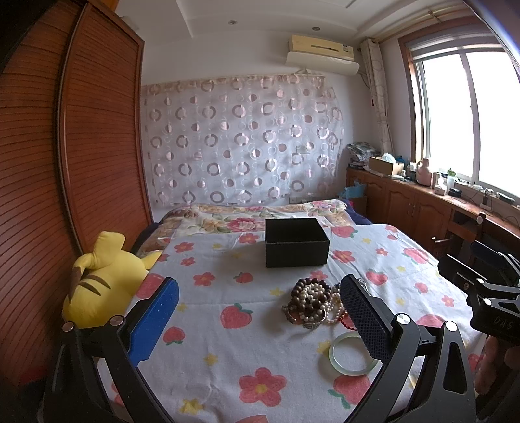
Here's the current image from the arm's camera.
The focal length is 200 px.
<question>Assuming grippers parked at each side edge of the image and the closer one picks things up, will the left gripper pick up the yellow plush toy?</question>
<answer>Yes.</answer>
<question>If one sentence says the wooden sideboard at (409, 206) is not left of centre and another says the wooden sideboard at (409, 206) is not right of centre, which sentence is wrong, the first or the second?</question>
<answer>The second.</answer>
